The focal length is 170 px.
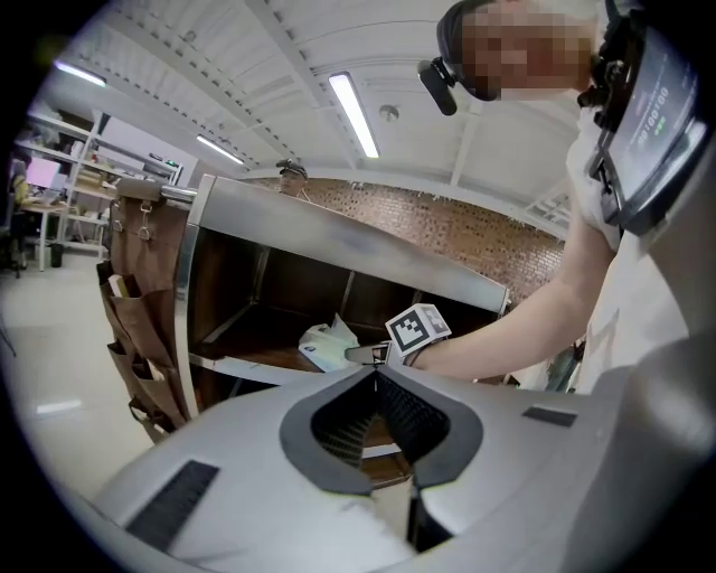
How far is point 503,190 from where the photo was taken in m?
1.856

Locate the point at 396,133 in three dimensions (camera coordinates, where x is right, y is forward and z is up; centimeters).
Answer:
(40.2, 167.3, 189.1)

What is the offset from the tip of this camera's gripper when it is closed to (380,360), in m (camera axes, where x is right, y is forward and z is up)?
(0.023, 0.190, -0.090)

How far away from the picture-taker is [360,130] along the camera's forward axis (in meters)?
1.403

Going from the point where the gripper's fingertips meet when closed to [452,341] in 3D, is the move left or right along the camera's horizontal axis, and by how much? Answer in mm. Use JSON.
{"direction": "right", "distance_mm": 129}

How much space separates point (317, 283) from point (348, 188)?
2.485 metres

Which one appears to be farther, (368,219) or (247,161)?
(247,161)

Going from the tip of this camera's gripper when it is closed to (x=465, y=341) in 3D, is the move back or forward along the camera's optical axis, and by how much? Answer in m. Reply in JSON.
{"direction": "forward", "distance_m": 0.113}

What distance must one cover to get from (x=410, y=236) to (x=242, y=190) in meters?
2.349

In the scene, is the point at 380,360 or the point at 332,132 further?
the point at 332,132

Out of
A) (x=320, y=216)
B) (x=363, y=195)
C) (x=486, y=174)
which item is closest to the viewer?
(x=320, y=216)

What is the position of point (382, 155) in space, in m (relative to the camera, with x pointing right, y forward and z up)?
(0.267, 2.178, 1.965)

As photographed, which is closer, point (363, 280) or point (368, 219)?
point (363, 280)

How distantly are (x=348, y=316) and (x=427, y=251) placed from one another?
1.571ft

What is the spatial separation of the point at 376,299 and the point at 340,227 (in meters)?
0.509

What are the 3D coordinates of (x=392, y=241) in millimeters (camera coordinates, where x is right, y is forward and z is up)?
(46, 274, 72)

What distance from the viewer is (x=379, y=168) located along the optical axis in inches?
94.89

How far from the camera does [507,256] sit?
1.953m

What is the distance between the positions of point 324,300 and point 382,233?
464 mm

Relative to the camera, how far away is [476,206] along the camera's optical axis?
6.768ft

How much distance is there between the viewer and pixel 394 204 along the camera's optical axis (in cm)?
237.5

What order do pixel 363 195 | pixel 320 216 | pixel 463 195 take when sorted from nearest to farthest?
pixel 320 216 < pixel 463 195 < pixel 363 195

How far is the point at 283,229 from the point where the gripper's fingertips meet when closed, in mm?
213

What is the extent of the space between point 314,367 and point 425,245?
2282 mm

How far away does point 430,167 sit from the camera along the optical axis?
2.103 metres

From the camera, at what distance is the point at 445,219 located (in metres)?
2.186

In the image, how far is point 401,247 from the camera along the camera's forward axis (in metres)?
0.281
